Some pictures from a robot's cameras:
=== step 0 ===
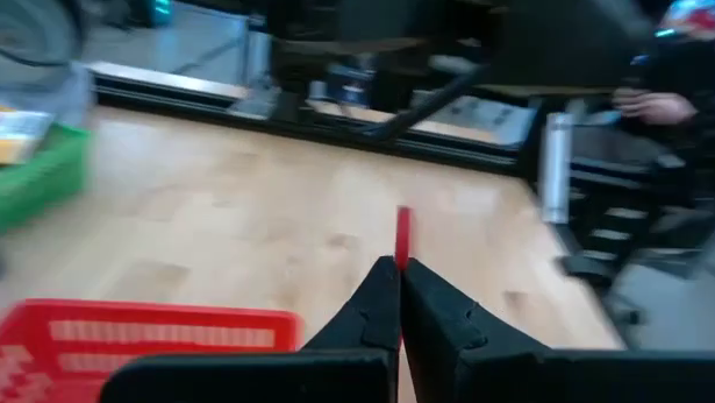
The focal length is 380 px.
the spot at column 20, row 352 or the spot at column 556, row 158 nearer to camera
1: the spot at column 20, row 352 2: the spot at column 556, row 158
1
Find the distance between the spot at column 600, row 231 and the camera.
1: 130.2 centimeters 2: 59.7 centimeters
2
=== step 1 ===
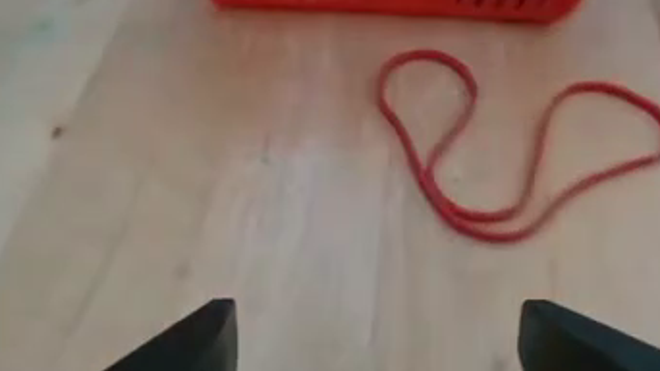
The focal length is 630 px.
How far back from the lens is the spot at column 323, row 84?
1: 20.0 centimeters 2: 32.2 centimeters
1
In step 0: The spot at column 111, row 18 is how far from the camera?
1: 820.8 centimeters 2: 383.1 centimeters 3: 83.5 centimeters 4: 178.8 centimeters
2
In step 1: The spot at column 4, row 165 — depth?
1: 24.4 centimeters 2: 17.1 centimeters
2
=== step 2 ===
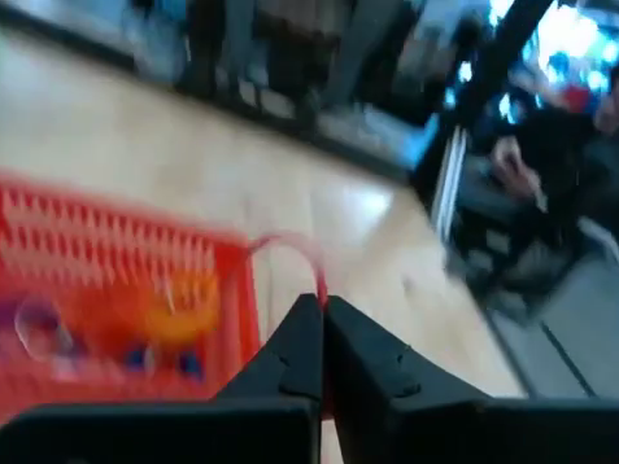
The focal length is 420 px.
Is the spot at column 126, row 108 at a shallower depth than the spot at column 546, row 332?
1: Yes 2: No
1
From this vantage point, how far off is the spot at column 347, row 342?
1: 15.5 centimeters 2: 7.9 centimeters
2
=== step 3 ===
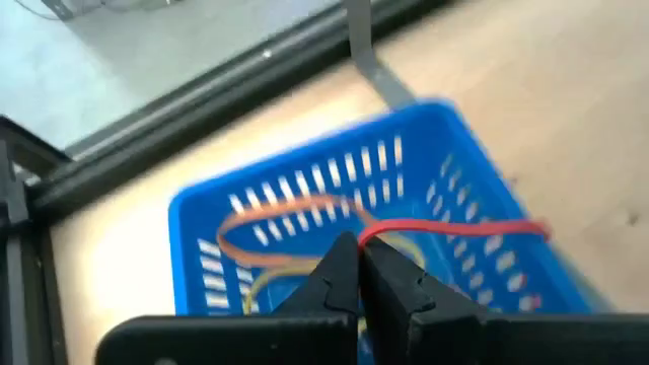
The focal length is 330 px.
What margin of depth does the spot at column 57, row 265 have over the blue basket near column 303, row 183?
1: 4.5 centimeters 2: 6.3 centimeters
1
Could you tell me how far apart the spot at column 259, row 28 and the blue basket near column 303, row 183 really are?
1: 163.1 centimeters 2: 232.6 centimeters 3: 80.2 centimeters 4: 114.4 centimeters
1
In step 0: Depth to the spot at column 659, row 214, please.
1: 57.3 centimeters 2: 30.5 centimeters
1
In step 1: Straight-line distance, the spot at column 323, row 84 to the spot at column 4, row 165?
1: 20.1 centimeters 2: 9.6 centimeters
2
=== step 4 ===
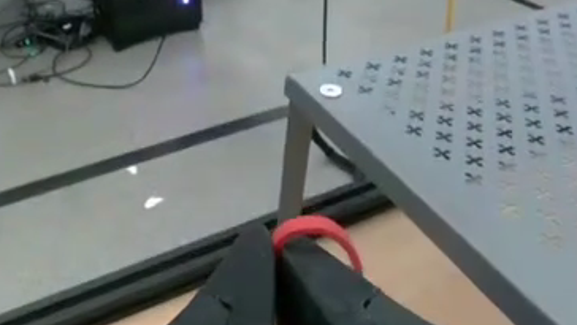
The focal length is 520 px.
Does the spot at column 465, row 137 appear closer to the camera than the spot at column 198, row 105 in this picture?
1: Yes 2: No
1
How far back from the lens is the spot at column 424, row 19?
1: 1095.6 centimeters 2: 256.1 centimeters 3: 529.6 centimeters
2
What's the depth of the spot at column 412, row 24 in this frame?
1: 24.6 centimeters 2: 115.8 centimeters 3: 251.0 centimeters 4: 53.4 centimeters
3
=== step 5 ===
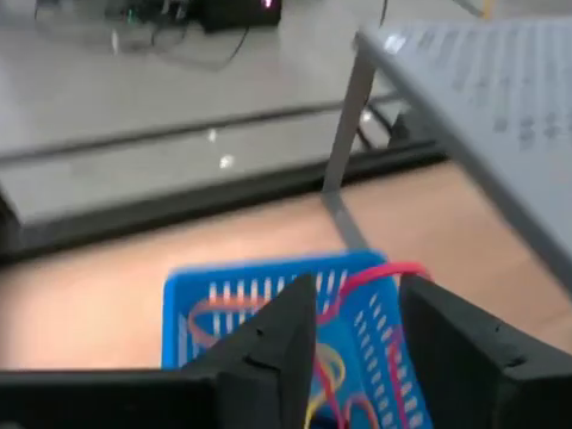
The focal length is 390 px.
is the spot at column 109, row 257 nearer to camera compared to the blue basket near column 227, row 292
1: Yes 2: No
2
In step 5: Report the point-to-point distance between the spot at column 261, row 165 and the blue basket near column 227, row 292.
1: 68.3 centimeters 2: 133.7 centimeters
2
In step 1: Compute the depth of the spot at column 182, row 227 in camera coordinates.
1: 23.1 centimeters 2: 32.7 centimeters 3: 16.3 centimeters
3
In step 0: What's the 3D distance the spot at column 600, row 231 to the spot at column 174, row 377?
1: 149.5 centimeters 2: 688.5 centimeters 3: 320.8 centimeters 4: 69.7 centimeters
4
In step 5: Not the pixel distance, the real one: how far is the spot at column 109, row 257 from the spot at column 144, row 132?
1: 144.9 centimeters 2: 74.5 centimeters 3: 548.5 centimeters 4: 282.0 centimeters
1
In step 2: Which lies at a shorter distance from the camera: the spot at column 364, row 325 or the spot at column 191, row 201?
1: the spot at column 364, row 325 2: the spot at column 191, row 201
1
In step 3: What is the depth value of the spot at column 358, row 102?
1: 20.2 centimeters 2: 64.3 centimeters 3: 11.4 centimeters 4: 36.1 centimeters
1
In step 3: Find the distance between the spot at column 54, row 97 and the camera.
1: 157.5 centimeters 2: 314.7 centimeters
1
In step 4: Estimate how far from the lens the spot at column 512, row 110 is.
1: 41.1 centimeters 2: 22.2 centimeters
2
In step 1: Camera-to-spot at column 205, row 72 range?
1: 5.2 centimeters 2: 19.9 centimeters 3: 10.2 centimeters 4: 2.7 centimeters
2
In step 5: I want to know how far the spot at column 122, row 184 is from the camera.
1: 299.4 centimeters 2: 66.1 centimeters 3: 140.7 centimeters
3
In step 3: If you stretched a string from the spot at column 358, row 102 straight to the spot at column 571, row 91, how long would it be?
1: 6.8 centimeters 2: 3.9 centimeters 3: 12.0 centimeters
3
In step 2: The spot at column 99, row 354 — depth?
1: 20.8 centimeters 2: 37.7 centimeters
1
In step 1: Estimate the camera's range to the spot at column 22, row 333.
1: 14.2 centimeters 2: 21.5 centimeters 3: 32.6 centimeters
1
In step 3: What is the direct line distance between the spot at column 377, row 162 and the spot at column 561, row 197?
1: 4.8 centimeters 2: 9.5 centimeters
2
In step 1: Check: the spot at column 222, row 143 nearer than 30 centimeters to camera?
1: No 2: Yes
2
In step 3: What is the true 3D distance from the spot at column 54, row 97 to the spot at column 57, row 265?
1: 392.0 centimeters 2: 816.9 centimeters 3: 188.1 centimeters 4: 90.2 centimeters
3
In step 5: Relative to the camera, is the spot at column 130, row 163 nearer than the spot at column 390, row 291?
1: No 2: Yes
1
